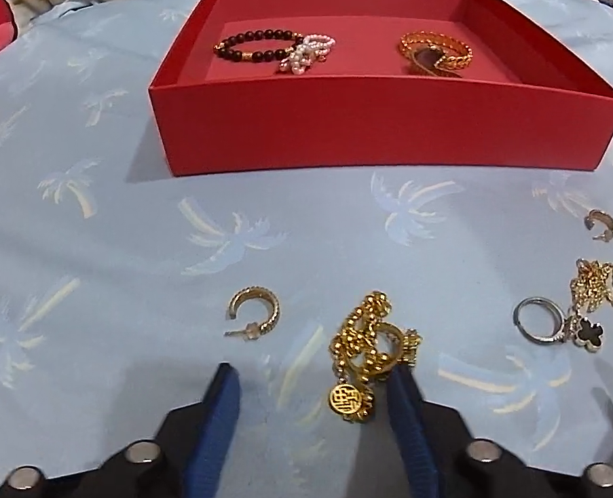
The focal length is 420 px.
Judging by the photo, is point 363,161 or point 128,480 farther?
point 363,161

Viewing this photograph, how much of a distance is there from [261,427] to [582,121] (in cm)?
20.6

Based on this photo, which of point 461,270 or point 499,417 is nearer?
point 499,417

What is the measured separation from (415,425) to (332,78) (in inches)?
5.25

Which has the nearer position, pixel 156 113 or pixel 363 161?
pixel 156 113

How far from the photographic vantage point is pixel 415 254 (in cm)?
16.2

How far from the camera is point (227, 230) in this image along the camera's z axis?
0.172 meters

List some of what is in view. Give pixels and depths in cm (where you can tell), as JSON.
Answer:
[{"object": "gold hoop earring", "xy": [252, 313]}, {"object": "black clover", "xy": [592, 321], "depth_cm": 13.7}, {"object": "dark bead bracelet", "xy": [250, 47]}, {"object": "pearl bracelet", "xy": [307, 55]}, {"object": "small hoop", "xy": [601, 224]}, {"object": "gold braided bangle", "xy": [436, 53]}]

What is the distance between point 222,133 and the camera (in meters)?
0.180

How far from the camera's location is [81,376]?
0.415 feet

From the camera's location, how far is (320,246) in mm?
166

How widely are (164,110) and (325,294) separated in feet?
0.343

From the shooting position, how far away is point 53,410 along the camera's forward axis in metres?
0.117

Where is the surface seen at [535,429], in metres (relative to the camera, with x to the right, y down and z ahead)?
(0.074, 0.058, 0.112)

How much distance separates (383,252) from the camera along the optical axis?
0.536 ft

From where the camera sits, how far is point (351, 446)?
11.3 centimetres

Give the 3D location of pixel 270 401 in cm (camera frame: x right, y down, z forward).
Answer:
(-1.1, 4.7, 12.3)

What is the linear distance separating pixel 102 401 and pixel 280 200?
0.111 metres
